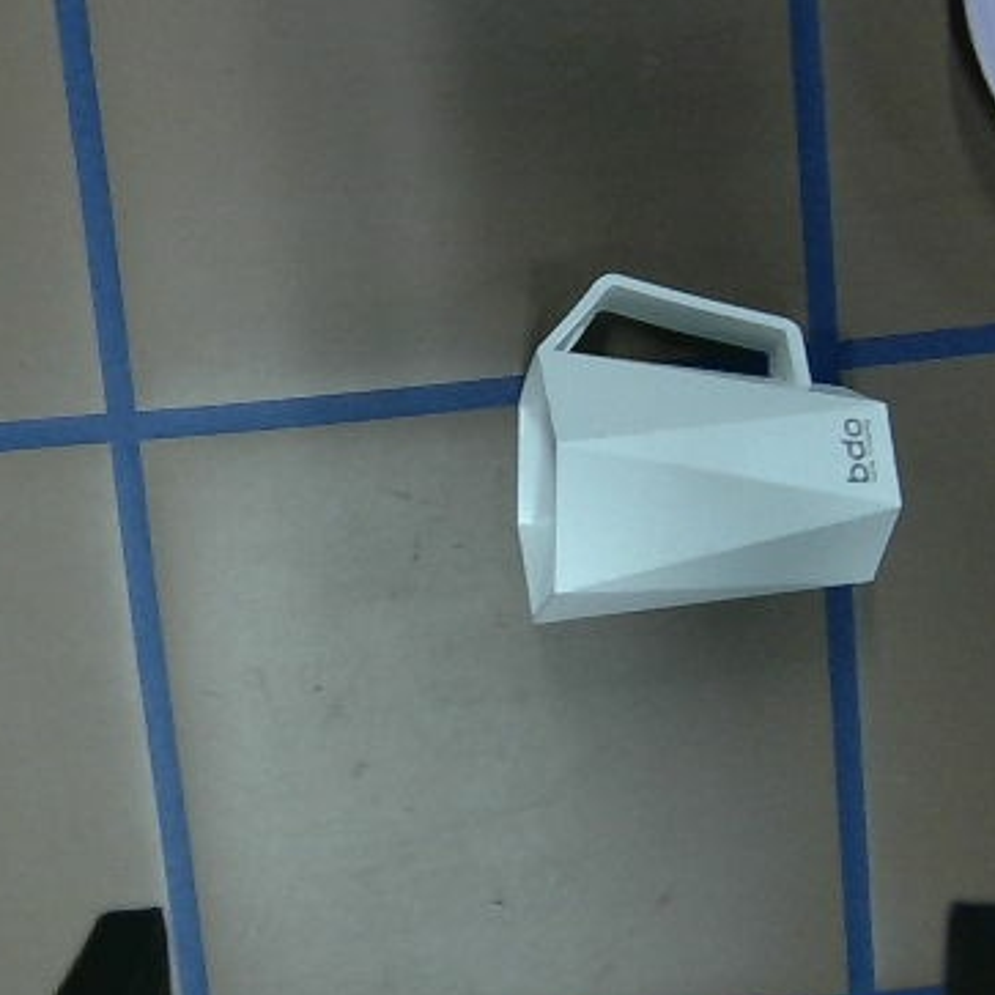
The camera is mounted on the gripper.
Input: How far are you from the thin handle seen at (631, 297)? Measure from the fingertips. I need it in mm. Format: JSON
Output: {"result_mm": 282}
